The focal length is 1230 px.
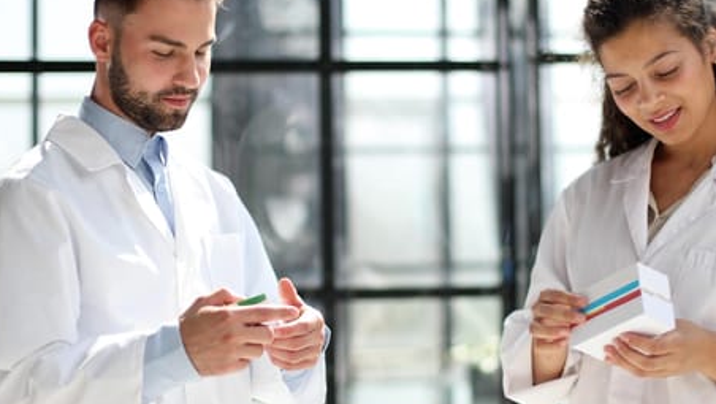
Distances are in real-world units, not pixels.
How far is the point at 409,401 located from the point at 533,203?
501 mm

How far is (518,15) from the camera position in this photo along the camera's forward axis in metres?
2.64

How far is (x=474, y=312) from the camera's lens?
264 cm

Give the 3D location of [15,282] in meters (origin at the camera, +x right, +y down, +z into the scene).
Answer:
(-0.46, 0.11, 1.67)

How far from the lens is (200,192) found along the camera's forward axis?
6.48 feet

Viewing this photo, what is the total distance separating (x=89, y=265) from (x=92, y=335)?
0.32 feet

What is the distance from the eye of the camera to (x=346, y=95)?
2634mm

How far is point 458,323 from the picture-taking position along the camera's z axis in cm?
264

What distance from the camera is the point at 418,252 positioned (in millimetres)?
2648

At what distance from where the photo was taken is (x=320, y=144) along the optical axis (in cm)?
263

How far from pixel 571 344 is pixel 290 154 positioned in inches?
39.4

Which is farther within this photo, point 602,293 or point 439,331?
point 439,331

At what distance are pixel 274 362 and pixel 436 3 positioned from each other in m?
1.14

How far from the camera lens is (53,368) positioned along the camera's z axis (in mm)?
1624

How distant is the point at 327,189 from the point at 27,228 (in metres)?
1.01

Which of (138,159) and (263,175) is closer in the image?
(138,159)

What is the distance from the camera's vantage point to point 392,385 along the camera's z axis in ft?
8.60

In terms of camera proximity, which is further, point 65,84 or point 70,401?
point 65,84

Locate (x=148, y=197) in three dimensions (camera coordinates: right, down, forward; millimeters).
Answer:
(-316, -7, 1868)

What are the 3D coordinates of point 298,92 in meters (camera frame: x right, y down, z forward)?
(-0.13, -0.23, 2.63)

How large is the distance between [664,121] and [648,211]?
173 mm
